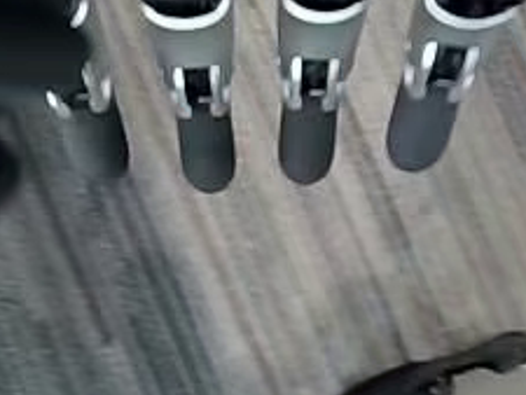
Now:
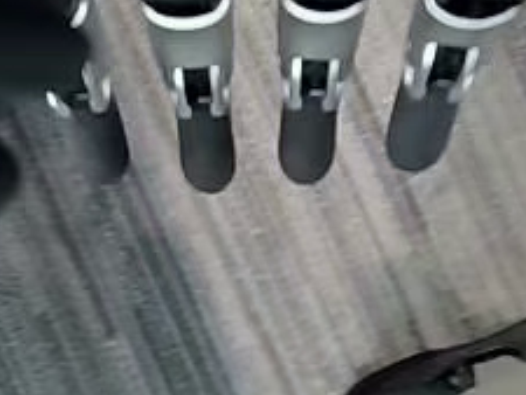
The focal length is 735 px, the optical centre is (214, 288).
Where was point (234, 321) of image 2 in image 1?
[227, 330]
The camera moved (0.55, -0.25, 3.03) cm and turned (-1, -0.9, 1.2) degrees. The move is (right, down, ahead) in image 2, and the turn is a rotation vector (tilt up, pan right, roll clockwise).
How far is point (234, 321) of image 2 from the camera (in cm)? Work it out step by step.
Same point in image 1: (227, 330)
Lens distortion: small
Without the rotation = (227, 330) rotated by (1, 0.9, -1.2) degrees = (239, 317)
Disparity in x = 239 − 234 = 5 px, too small to triangulate
Estimated depth ≈ 67.1 cm
